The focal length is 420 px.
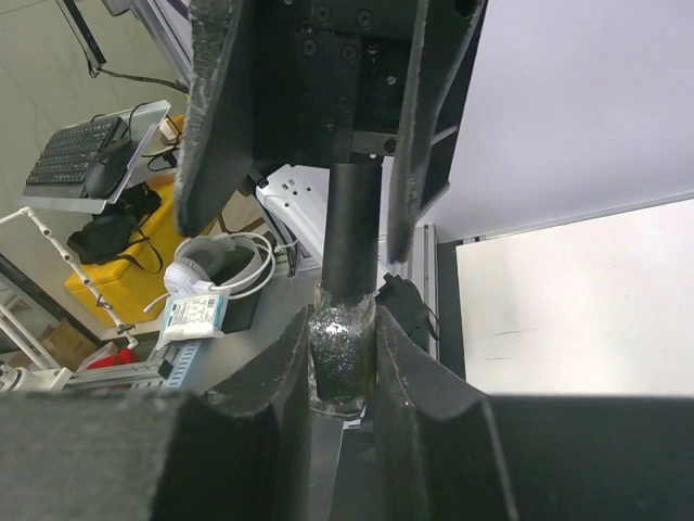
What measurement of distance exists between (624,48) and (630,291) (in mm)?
338

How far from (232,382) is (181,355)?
0.80 meters

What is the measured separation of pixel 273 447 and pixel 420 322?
481 mm

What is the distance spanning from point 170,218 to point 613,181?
2.39 meters

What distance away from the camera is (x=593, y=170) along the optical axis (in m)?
0.71

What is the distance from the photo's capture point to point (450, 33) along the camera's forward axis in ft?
0.39

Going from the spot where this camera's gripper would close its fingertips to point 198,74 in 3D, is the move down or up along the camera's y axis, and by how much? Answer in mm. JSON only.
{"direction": "up", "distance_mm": 67}

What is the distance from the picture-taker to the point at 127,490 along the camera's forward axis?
31 millimetres

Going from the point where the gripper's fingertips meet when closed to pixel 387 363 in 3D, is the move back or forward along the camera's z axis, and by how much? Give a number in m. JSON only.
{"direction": "back", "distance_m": 0.054}

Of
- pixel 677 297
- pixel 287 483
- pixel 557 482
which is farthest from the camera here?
pixel 677 297

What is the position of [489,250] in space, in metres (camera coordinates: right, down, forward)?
(0.240, -0.026, 0.718)

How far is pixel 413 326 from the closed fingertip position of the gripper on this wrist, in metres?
0.39

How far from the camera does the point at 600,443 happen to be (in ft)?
0.10

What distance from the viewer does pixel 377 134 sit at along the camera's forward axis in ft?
0.54

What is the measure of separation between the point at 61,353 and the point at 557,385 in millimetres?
2557

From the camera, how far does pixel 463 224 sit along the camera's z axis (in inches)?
32.23

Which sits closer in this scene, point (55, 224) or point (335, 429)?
point (335, 429)

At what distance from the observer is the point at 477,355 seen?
1.889 feet

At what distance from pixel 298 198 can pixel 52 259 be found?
94.73 inches

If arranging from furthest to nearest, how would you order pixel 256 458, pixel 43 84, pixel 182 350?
pixel 43 84, pixel 182 350, pixel 256 458

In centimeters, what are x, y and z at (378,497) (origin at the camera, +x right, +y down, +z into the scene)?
(3.5, 26.5, 48.0)

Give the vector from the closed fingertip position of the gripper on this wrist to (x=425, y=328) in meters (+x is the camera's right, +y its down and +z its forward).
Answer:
(0.108, 0.068, 0.432)

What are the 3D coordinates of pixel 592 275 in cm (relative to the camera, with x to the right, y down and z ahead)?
(34.9, 1.4, 60.0)

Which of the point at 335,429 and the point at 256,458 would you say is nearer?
the point at 256,458

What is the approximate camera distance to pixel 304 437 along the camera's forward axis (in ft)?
0.35

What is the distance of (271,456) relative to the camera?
6.7 centimetres
